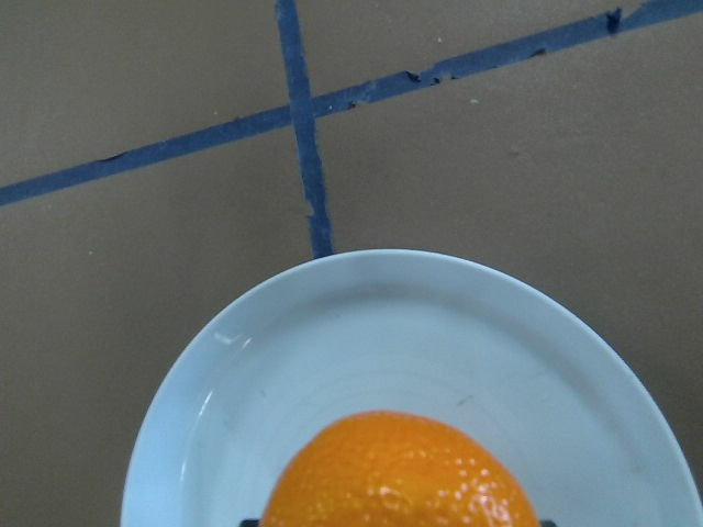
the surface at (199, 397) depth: 196 millimetres.
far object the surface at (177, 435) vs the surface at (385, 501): The surface at (177, 435).
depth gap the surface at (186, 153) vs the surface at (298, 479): 93 millimetres.
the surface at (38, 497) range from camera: 218 millimetres.
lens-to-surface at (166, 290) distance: 222 millimetres.
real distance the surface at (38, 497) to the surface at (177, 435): 80 millimetres.
